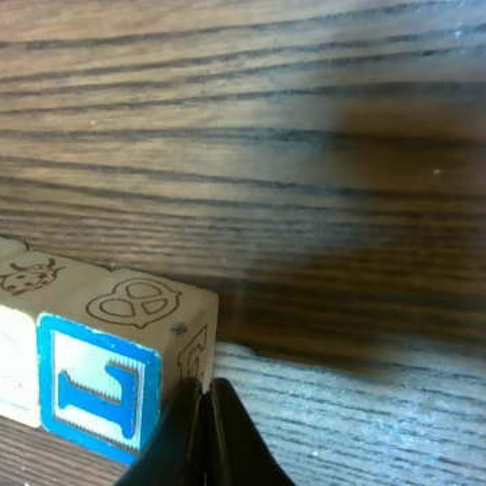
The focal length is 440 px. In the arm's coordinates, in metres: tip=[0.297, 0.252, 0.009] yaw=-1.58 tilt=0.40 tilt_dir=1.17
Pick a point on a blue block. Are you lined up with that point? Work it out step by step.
Blue block: at (100, 370)
Where the gripper would land: (228, 360)
Gap right in the picture ≈ -0.017 m
Gap up in the picture ≈ 0.011 m (as if seen from straight overhead; perspective puts the point's pixel below the landing spot)
Picture right, in the arm's axes = (cos(yaw), sin(yaw)) = (cos(-1.58), sin(-1.58)) = (-0.009, -1.000)
Picture up, in the arm's axes = (-sin(yaw), cos(yaw)) = (1.000, -0.009)
Move = gap right × picture right + gap up × picture up = -0.017 × (-0.009, -1.000) + 0.011 × (1.000, -0.009) = (0.011, 0.017) m
Target = tip + move = (0.297, 0.252) + (0.011, 0.017) = (0.308, 0.269) m
Length of the move = √(0.011² + 0.017²) = 0.02025 m
Lined up (within 0.02 m)? 0.02025 ≥ 0.02, so no
